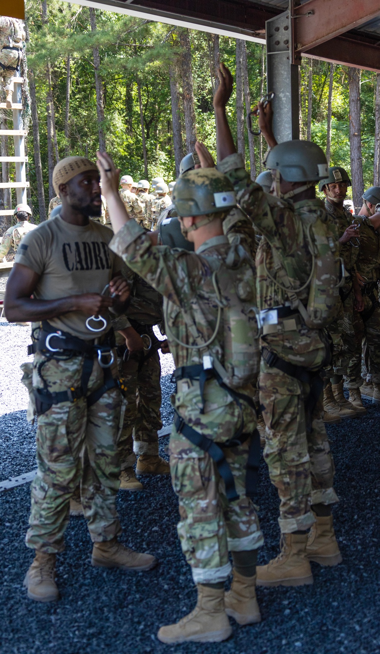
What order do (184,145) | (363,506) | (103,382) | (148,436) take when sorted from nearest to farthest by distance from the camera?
1. (103,382)
2. (363,506)
3. (148,436)
4. (184,145)

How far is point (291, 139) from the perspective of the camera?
6637mm

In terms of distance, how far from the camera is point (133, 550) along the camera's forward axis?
3.96m

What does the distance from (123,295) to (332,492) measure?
67.2 inches

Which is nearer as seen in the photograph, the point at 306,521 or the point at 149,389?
the point at 306,521

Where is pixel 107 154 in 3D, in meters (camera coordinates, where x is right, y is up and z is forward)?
(-0.41, 0.85, 3.14)

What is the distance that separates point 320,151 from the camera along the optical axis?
3.77m

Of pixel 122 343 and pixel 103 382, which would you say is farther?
pixel 122 343

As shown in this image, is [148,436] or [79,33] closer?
[148,436]

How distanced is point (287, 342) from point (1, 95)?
1609cm

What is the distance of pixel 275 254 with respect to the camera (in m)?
3.56

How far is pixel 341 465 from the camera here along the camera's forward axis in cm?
536

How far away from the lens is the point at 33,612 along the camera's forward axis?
3309 mm

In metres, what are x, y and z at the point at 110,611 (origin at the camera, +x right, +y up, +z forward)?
(-0.41, -1.48, 3.30)

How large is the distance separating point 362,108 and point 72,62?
17911mm

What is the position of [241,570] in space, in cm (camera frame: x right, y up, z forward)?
(26, -121, 316)

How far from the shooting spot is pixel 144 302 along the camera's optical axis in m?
4.80

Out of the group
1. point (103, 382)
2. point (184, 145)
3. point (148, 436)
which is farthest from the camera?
point (184, 145)

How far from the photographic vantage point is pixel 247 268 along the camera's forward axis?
10.2 feet

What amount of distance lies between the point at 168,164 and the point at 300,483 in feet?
129

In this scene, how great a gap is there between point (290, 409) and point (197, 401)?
2.61 feet

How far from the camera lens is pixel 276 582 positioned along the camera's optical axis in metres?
3.51

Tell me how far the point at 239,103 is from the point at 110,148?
14.5 meters
